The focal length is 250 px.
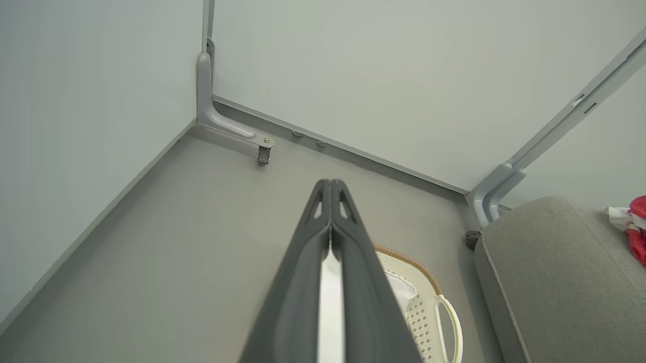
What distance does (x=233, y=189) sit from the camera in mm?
642

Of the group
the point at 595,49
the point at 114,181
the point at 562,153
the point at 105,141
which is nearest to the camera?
the point at 105,141

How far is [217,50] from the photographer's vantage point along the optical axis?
2.168ft

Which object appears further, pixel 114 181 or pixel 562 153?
pixel 562 153

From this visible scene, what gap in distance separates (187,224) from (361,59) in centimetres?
58.0

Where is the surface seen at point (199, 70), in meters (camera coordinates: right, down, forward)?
(-0.285, -0.236, 0.556)

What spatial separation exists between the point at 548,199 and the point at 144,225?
2.999 feet

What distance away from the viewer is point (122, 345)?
36.7cm

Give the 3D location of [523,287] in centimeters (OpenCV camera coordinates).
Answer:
(43.4, 25.0, 51.9)

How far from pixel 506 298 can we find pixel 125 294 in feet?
2.566

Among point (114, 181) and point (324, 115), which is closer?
point (114, 181)

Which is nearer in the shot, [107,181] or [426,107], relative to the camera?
[107,181]

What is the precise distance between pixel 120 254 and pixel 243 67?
534 mm

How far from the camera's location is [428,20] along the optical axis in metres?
0.568

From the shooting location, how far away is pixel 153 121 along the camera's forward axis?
46.6 cm

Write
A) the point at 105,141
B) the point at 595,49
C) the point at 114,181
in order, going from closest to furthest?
the point at 105,141 → the point at 114,181 → the point at 595,49

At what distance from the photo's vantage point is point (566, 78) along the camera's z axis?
2.011ft

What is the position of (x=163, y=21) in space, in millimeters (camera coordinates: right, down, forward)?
(-261, -248, 389)

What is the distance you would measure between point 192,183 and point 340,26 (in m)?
0.533

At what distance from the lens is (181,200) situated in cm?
57.2

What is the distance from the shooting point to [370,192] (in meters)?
0.815

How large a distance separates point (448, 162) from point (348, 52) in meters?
0.486

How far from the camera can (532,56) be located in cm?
59.0
